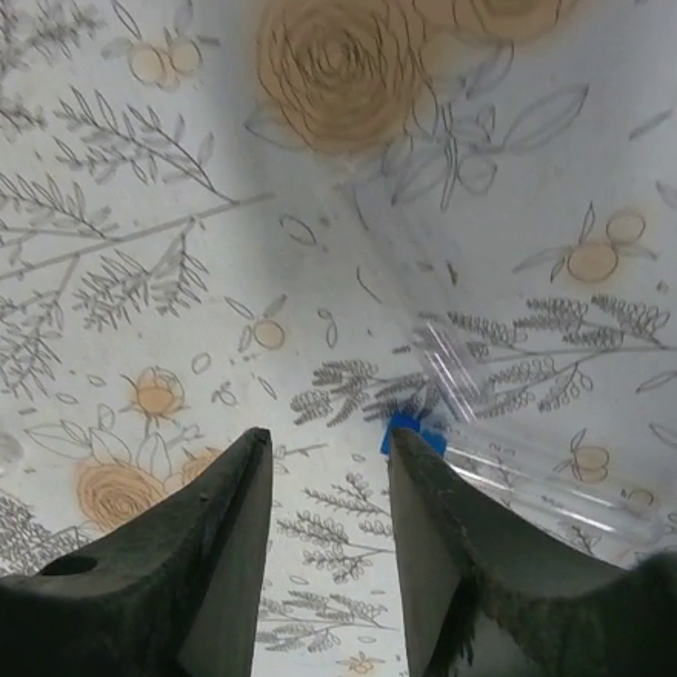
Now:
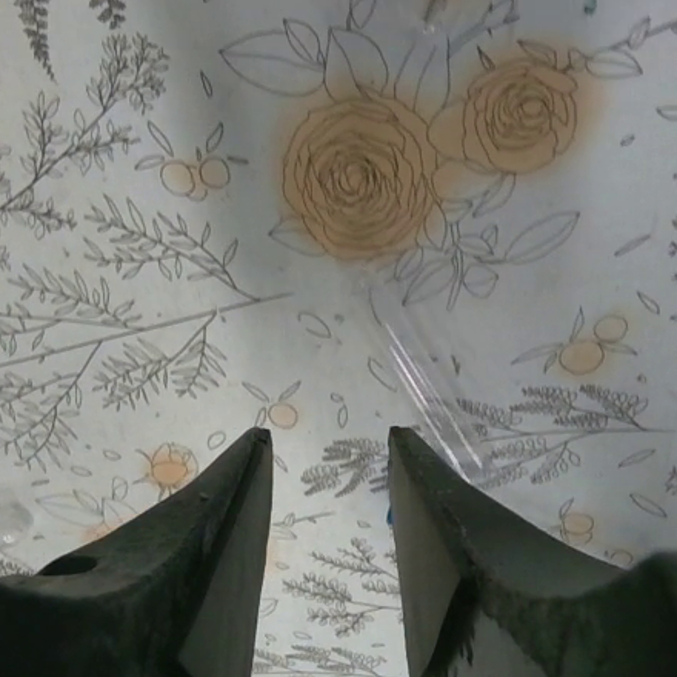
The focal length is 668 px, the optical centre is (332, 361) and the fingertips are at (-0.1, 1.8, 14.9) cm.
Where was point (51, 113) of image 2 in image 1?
out of view
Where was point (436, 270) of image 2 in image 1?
[427, 162]
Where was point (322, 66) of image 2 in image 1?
out of view
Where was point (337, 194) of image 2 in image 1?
[317, 77]
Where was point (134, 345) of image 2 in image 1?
[112, 258]
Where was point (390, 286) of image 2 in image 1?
[378, 183]
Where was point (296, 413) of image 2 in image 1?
[282, 331]
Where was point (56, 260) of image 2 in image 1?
[28, 165]
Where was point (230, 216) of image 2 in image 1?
[203, 107]
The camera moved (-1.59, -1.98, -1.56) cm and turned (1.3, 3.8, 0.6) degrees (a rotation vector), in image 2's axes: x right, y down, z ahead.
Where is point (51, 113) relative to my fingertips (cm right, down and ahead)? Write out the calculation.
In image 1: out of view, so can't triangulate
Depth ≈ 17.3 cm
Right of the camera = (x − centre x) × depth / focal length = (51 − 332) × 17.3 / 668 = -7.3 cm
Down from the camera = (y − centre y) × depth / focal length = (113 − 361) × 17.3 / 668 = -6.4 cm
Offset = (right, down, depth) − fingertips = (-7.3, -6.4, 17.3) − (-0.1, 1.8, 14.9) = (-7.2, -8.2, 2.4) cm
Between the fingers? no
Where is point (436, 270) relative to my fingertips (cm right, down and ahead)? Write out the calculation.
In image 1: (427, 162)
Lens distortion: small
With the camera's turn undone = (427, 162) rotated by (-1.3, -3.8, -0.6) degrees = (380, 179)
Shift in y = 179 − 270 = -91 px
Pixels from centre = 179 − 361 = -182 px
Depth = (focal length × move down − pixels from centre × move ahead) / shift = (668 × (-1.98) − (-182) × (-1.56)) / (-91) = (-1322.64 − 283.92) / (-91) = -1606.56 / (-91) = 17.7 cm
Right of the camera = (x − centre x) × depth / focal length = (436 − 332) × 17.7 / 668 = 2.8 cm
Down from the camera = (y − centre y) × depth / focal length = (270 − 361) × 17.7 / 668 = -2.4 cm
Offset = (right, down, depth) − fingertips = (2.8, -2.4, 17.7) − (-0.1, 1.8, 14.9) = (2.9, -4.2, 2.8) cm
Between the fingers? no
